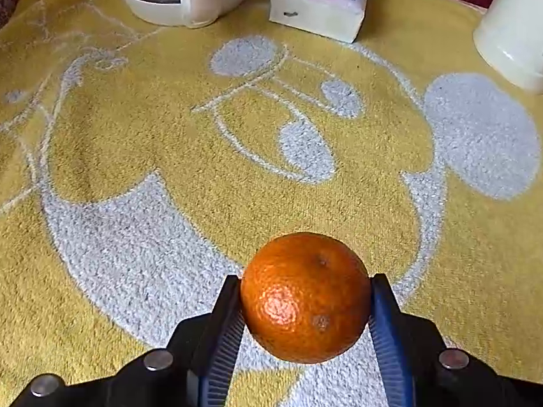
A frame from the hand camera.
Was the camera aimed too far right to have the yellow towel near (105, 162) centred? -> Yes
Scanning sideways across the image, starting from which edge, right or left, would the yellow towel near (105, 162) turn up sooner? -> Left
